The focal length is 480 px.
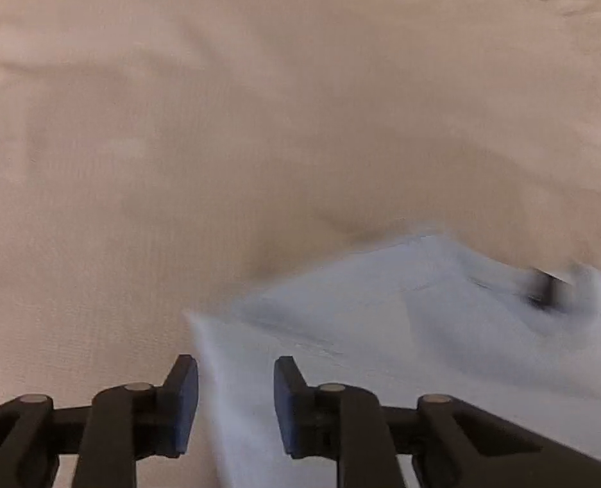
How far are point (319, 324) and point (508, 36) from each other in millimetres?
535

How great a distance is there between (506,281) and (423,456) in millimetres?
263

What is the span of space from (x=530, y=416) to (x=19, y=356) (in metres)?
0.290

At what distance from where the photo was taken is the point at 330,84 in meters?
0.374

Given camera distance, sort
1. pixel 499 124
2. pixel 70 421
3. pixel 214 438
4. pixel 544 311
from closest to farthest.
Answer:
pixel 70 421
pixel 214 438
pixel 544 311
pixel 499 124

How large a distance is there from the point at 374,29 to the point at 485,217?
229 millimetres

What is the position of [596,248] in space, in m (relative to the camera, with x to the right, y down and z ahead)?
(0.277, 0.003, 0.386)

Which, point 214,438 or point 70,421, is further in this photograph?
point 214,438

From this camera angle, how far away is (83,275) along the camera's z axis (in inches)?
8.84

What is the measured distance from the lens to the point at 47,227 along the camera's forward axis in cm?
23.2

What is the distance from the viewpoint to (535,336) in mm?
304

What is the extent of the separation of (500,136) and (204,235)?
311 mm

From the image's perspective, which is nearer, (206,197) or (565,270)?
(206,197)

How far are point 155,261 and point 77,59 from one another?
0.571 feet

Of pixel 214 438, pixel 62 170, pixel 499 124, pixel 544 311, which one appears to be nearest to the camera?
pixel 214 438

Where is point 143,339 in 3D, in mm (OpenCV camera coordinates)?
(-74, 46, 217)

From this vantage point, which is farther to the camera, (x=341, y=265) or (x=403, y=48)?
(x=403, y=48)

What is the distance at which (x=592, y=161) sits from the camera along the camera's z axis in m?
0.467

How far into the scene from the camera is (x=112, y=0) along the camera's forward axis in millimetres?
336

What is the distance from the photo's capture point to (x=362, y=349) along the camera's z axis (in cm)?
24.9

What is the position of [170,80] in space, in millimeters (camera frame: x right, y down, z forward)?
(-89, -116, 315)

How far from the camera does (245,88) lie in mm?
336

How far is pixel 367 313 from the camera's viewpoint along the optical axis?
0.267m
